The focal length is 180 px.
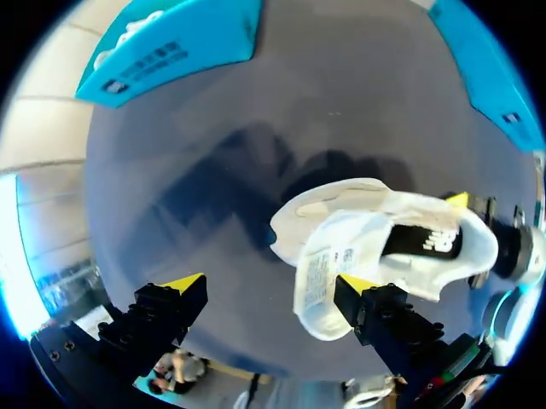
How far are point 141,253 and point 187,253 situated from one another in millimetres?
144

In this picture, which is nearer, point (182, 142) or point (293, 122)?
point (293, 122)

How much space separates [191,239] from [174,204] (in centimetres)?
6.2

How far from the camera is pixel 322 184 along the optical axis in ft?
0.700

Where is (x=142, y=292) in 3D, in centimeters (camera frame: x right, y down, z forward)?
(-6.3, 4.2, 6.5)

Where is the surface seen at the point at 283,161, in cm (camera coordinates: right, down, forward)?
(1.5, -5.8, 21.8)

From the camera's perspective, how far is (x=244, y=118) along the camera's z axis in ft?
0.715

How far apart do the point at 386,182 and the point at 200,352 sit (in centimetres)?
54.5

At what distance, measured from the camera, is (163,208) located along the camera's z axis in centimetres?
26.9

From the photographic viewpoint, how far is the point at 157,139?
251 mm

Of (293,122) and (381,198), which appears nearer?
(381,198)

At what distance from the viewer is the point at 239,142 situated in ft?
0.738

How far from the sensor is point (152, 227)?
0.930ft

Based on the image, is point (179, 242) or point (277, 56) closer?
point (277, 56)

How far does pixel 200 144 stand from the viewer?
236 mm

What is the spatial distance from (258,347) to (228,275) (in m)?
0.180

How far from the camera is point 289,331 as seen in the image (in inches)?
10.28

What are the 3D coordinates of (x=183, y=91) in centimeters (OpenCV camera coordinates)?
(-14.6, -19.4, 22.8)

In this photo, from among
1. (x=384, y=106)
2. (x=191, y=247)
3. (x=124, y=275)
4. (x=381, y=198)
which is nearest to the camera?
(x=381, y=198)

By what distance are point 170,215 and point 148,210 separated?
0.062 m

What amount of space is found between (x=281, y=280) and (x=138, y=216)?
0.296 m

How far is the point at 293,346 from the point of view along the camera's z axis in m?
0.267

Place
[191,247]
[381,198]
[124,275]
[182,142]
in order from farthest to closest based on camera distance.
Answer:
[124,275], [191,247], [182,142], [381,198]
